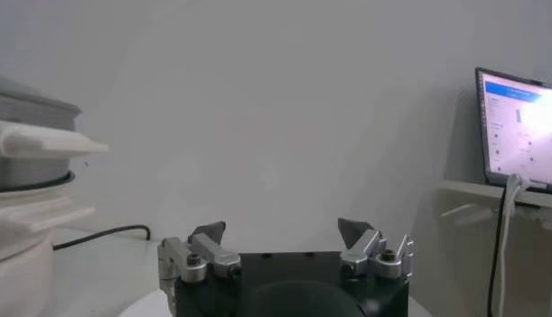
From the lens, the spot at (x=123, y=100) is about 56.7 centimeters away.
From the lens, the spot at (x=169, y=170) is about 58.4 centimeters away.
From the lens, the spot at (x=244, y=169) is about 61.2 centimeters away.
From the lens, the spot at (x=403, y=163) is about 68.8 centimeters away.
From the lens, the spot at (x=27, y=181) is about 23.9 centimeters away.
From the lens, the spot at (x=442, y=161) is about 71.0 centimeters away.
